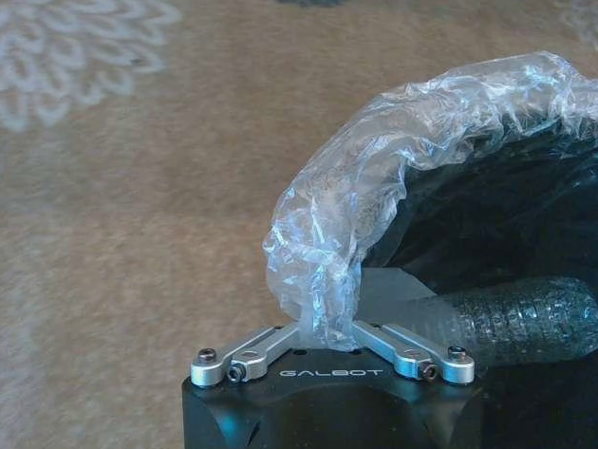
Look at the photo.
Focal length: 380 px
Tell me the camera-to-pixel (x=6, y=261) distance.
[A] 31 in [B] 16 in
[B]
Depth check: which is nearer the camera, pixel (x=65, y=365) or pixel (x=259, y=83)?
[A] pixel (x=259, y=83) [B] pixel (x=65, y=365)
[B]
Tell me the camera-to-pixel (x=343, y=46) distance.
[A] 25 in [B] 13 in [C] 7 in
[A]
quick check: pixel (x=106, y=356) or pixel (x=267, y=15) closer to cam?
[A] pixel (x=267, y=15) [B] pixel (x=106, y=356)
[B]
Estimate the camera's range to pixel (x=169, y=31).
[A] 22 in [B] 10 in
[A]
